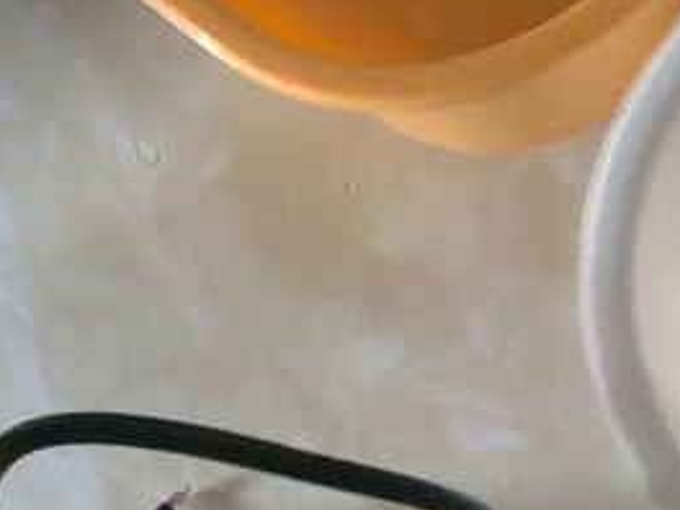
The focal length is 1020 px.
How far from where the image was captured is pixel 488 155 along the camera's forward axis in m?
0.20

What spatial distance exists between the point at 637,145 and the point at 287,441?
0.11 metres

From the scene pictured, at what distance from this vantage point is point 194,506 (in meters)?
0.21

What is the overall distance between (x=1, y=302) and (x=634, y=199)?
0.16 meters

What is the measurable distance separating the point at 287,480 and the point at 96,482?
4.4cm

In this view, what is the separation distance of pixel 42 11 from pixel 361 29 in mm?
79

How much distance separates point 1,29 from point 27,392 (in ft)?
0.28

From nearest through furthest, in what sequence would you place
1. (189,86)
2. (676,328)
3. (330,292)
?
(676,328)
(330,292)
(189,86)

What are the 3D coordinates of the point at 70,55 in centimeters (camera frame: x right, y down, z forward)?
(-5.9, -4.4, 24.8)

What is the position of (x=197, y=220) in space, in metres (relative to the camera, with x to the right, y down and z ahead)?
(-0.030, -0.007, 0.228)

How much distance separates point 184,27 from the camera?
160mm

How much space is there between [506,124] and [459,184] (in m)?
0.04

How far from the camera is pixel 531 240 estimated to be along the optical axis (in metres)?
0.20

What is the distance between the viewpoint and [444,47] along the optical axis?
0.21 metres

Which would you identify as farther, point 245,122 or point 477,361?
point 245,122

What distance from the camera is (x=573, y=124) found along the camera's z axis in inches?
7.05

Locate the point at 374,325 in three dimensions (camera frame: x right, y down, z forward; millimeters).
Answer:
(7, 14, 208)

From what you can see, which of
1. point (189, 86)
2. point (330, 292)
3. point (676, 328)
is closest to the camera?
point (676, 328)

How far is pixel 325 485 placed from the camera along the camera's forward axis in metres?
0.20

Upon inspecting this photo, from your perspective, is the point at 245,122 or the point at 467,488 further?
the point at 245,122

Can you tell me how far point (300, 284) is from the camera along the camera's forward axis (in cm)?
21.6

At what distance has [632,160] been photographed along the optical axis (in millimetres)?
130
